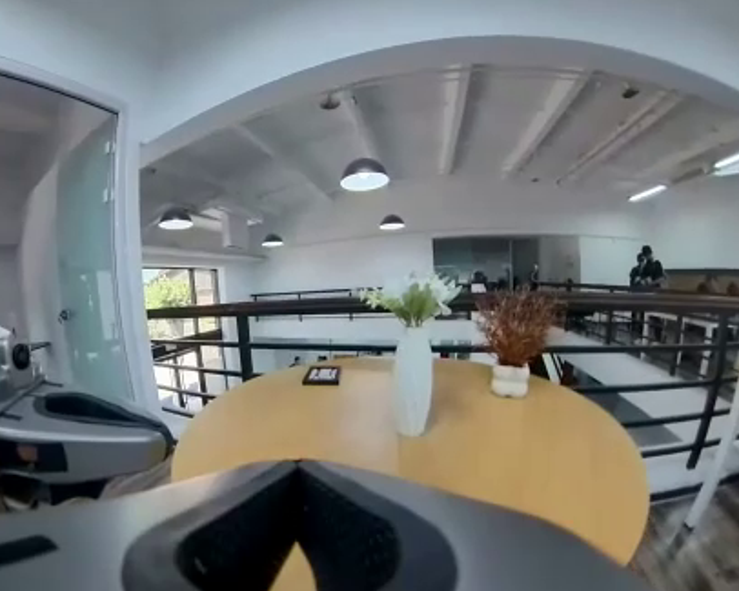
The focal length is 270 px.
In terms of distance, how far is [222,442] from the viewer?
16.33 inches

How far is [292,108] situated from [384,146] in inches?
79.39

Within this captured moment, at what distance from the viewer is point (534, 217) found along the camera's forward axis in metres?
6.076

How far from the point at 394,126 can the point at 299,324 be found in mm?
4827

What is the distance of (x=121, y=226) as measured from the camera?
1194 mm

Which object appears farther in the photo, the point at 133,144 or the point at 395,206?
the point at 395,206

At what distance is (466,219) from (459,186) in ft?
2.493

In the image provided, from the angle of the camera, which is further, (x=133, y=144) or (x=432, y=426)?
(x=133, y=144)

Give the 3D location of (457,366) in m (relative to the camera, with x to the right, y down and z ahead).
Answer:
(0.314, 0.240, 0.951)

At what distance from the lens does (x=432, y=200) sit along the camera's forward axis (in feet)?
20.903

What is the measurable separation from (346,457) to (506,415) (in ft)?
1.229

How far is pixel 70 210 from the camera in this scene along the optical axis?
1.213 m

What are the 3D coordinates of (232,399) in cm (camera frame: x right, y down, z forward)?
(-35.5, 27.4, 62.5)

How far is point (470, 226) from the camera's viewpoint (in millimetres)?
6326

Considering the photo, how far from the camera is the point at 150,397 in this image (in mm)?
1294

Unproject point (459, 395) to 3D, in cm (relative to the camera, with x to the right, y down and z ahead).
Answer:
(24.0, 25.1, 69.0)

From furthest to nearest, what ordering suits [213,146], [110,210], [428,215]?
[428,215]
[213,146]
[110,210]

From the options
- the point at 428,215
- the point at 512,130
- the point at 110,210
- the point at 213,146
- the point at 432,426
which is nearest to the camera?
the point at 432,426

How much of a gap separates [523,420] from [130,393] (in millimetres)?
1941

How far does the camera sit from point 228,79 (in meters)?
1.232

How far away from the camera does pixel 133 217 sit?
4.204 feet

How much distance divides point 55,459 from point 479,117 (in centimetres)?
536.4

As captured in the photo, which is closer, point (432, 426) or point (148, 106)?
point (432, 426)
